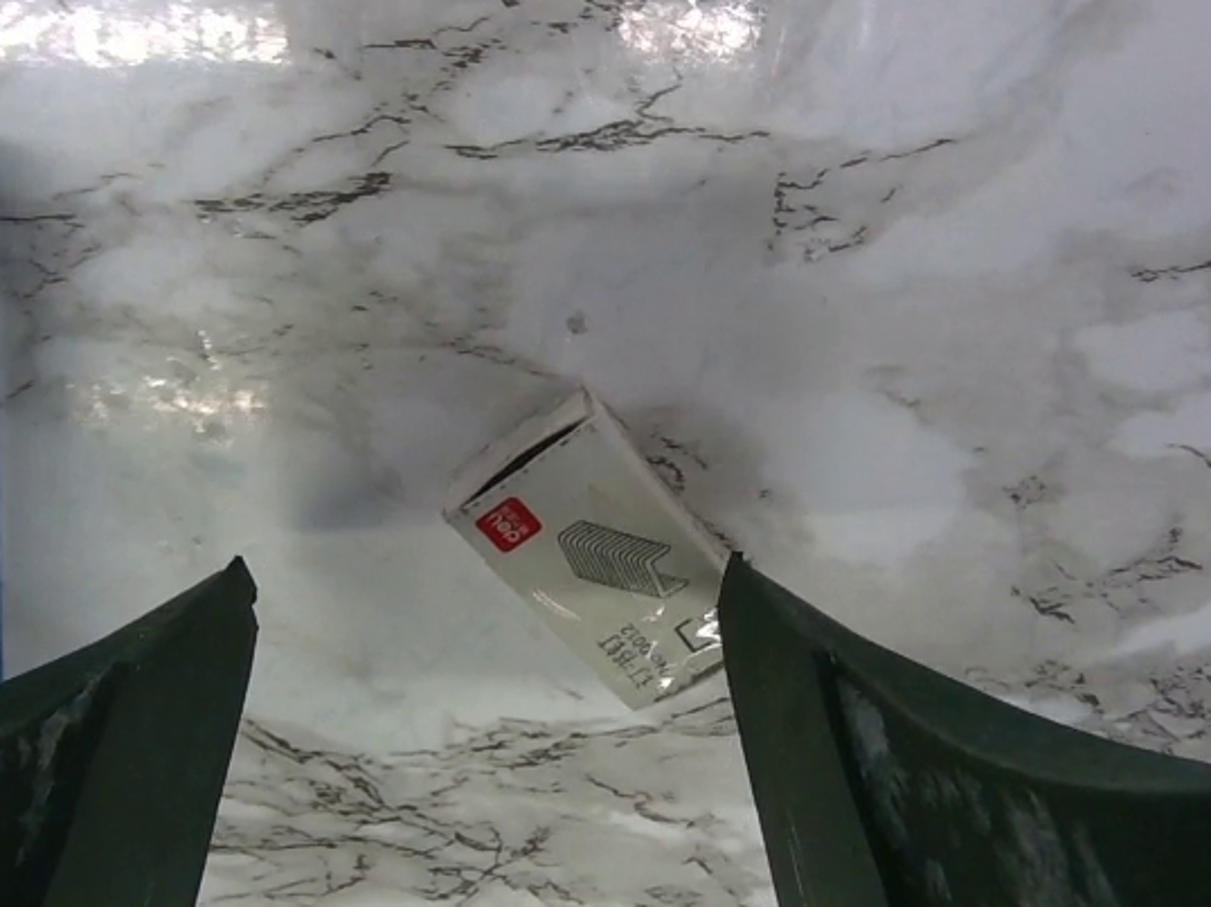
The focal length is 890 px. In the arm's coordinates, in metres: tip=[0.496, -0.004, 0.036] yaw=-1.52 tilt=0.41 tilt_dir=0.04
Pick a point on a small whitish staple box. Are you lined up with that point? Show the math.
Small whitish staple box: pixel (595, 552)
Spot straight below the gripper: (485, 575)
Gap right in the image: about 0.018 m
Gap up in the image: about 0.005 m
Image right, in the arm's axes = (cos(yaw), sin(yaw)) = (cos(-1.52), sin(-1.52)) = (0.051, -0.999)
Image up, in the arm's axes = (-sin(yaw), cos(yaw)) = (0.999, 0.051)
Move = gap right * image right + gap up * image up = 0.018 * (0.051, -0.999) + 0.005 * (0.999, 0.051) = (0.006, -0.018) m
New position = tip + move = (0.496, -0.004) + (0.006, -0.018) = (0.502, -0.022) m
Distance to move = sqrt(0.006^2 + (-0.018)^2) = 0.019 m
Lined up (within 0.02 m)? 0.019 < 0.02, so yes
